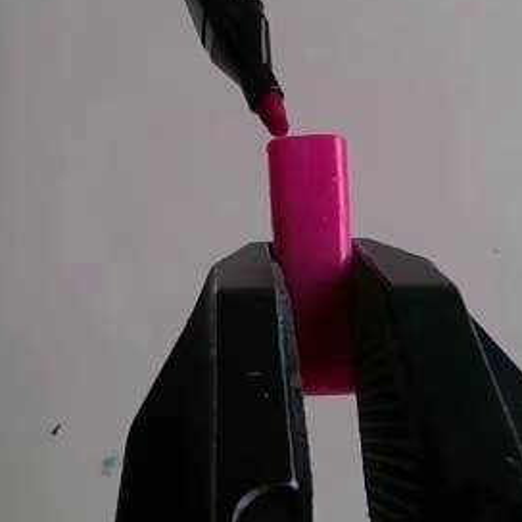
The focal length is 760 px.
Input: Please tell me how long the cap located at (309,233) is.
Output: 33 mm end to end.
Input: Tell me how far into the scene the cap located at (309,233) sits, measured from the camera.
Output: Roughly 95 mm.
